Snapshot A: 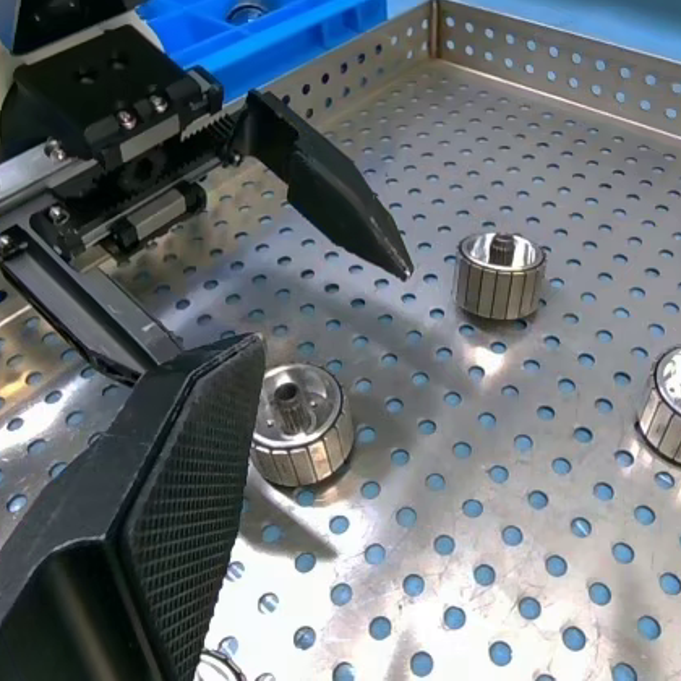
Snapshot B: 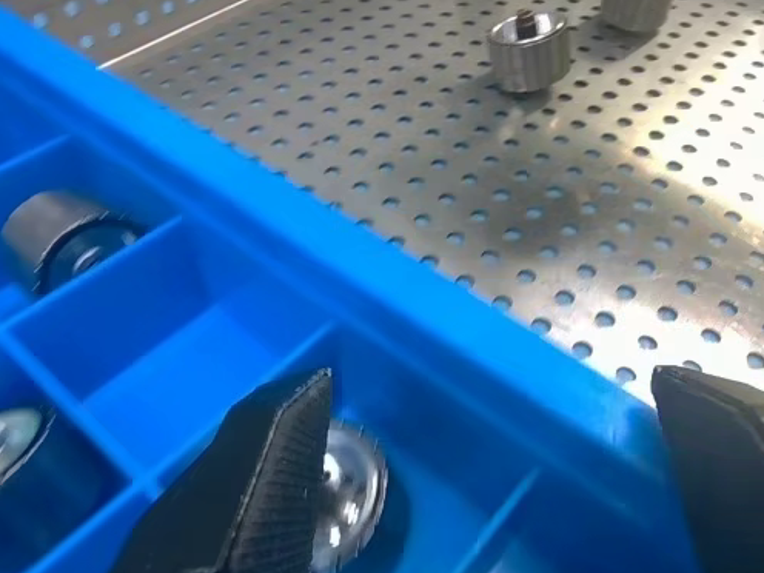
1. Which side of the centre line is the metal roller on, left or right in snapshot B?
Right.
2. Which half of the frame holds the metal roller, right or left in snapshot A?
Right.
